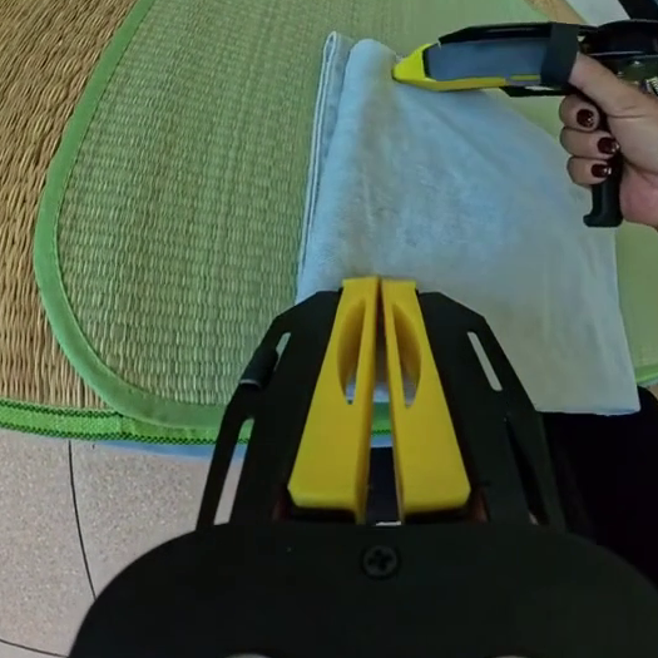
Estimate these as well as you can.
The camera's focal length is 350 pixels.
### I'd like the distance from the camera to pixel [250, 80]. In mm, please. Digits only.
208

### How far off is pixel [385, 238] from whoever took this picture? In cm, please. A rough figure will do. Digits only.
21

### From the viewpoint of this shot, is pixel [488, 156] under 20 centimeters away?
No.

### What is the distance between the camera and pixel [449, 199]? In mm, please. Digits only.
234

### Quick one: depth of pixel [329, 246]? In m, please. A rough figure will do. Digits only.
0.20

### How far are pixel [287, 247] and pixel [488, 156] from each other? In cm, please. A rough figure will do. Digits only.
19

